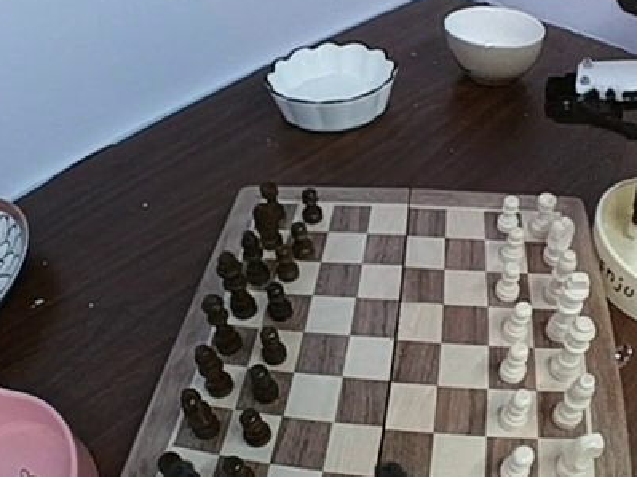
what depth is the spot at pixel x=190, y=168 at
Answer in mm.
532 millimetres
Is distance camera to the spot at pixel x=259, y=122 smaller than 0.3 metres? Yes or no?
No
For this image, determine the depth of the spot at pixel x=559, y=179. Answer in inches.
17.9 inches
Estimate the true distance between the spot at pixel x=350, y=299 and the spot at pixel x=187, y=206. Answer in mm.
205 millimetres
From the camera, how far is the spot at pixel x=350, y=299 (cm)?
35.9 centimetres
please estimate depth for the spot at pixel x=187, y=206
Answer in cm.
48.8 centimetres
